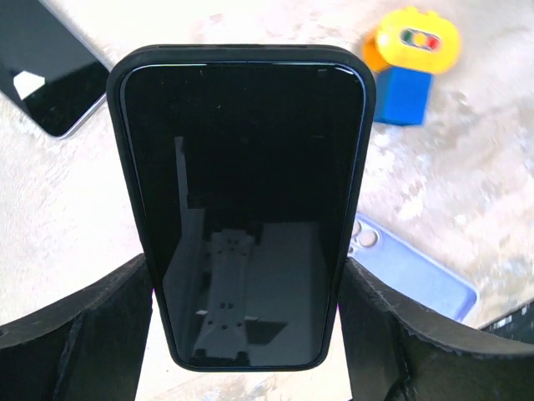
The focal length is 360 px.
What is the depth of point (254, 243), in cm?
12.5
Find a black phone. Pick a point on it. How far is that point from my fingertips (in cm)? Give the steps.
Where the fingertips would meet: at (246, 262), depth ≈ 14.8 cm
Black phone: at (240, 192), depth ≈ 11.3 cm
Ahead = object depth - fingertip depth = 11.3 - 14.8 = -3.5 cm
Right of the fingertips ≈ 0.0 cm
Down from the fingertips ≈ -2.8 cm
Total distance = sqrt(ahead^2 + right^2 + down^2) = sqrt((-3.5)^2 + 0.0^2 + (-2.8)^2) = 4.5 cm
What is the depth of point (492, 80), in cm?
29.7
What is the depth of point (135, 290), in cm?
11.9
